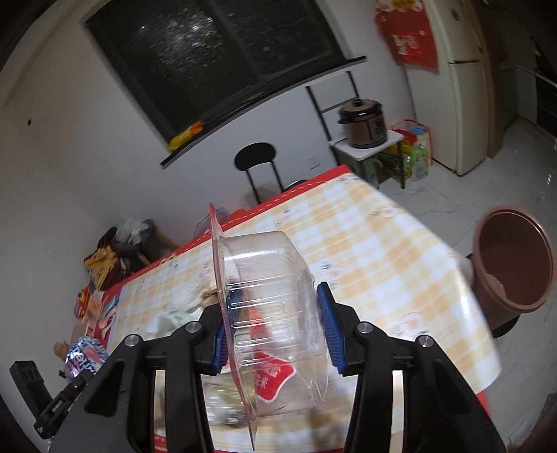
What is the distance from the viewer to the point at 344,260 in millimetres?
400

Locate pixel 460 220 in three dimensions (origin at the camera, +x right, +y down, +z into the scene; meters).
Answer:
(1.134, -0.069, 0.969)

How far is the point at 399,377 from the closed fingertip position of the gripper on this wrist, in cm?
25.7

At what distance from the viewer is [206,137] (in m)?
1.173

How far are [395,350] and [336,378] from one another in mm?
269

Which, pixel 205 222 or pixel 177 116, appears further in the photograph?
pixel 205 222

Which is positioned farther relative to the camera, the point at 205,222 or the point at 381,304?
the point at 205,222

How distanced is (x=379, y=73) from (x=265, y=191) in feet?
4.194

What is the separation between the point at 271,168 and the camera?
1418 millimetres

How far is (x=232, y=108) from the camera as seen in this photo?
45.70 inches

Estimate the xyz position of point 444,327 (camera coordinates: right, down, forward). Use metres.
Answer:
(0.240, 0.137, 0.215)

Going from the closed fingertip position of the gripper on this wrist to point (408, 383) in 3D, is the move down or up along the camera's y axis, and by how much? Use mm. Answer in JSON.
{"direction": "down", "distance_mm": 20}

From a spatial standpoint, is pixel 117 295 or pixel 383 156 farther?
pixel 383 156

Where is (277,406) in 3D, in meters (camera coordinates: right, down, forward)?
(0.000, 0.082, 0.076)

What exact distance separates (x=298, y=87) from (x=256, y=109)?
31.2cm

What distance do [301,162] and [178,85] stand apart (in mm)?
1012

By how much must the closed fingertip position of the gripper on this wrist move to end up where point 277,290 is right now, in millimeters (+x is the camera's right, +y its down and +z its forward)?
(-1, -9, -30)

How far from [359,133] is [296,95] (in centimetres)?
47.3

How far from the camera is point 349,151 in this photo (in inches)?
46.62

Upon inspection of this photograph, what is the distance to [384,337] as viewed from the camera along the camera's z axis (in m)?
0.068

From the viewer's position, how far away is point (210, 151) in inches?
48.62

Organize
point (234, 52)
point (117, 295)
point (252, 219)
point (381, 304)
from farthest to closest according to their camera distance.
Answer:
point (234, 52)
point (117, 295)
point (252, 219)
point (381, 304)

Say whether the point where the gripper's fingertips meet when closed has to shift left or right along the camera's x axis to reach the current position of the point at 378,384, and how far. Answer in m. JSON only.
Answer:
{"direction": "right", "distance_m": 0.029}

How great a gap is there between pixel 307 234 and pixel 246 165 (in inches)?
27.97

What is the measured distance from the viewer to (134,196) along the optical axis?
1.237 metres

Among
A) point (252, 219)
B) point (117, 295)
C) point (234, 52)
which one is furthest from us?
point (234, 52)

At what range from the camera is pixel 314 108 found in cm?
124.0
